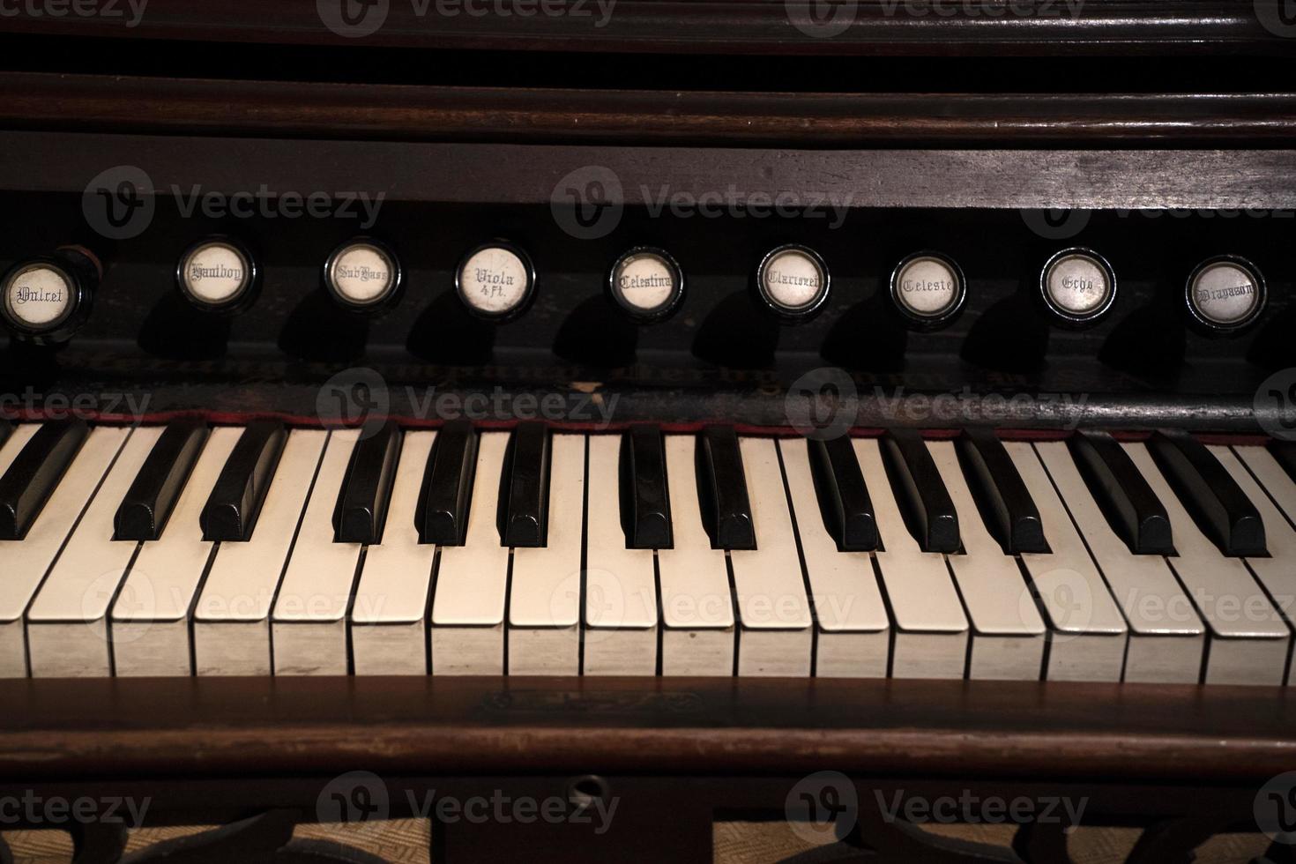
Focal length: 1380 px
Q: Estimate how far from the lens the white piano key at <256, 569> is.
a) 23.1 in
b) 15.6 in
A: b) 15.6 in
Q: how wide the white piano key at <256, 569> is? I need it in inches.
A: 0.7 in
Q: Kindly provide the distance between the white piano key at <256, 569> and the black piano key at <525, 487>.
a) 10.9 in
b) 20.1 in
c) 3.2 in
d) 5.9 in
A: c) 3.2 in
